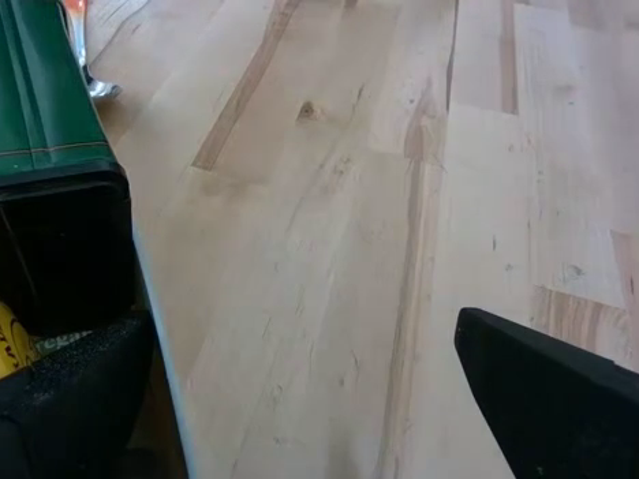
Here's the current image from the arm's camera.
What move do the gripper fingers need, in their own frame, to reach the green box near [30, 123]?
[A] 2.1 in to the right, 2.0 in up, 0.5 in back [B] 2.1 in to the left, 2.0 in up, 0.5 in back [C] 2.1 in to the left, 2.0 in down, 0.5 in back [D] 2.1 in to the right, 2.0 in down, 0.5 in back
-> [B]
